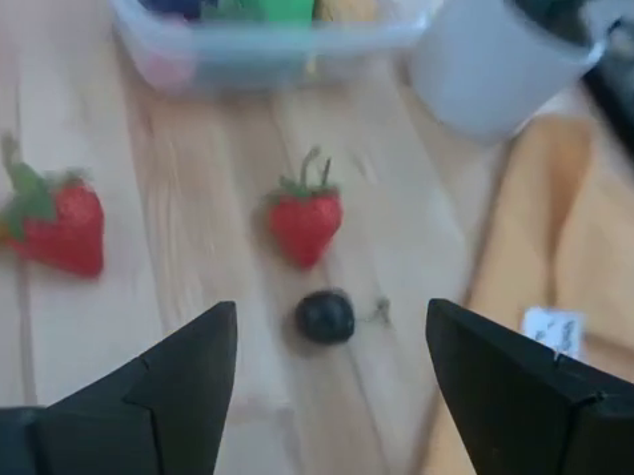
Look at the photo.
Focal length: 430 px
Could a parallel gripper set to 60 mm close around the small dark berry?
yes
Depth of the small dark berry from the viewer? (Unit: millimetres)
175 mm
